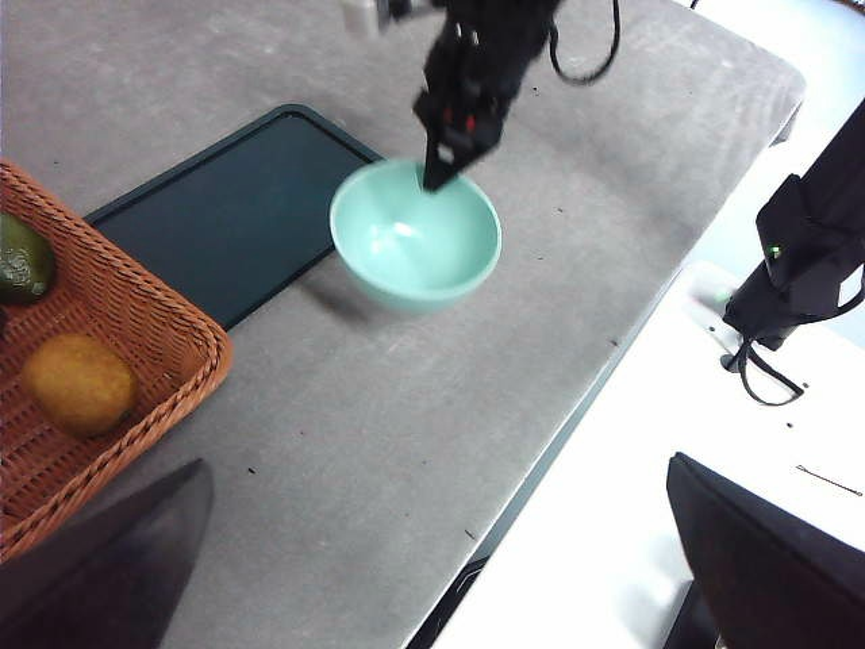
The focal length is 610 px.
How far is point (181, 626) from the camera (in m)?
0.370
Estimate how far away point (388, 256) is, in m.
0.507
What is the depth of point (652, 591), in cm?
42.7
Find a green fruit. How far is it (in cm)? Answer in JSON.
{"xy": [23, 258], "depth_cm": 42.9}
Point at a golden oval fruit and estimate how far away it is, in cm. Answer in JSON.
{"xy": [79, 384], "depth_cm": 38.4}
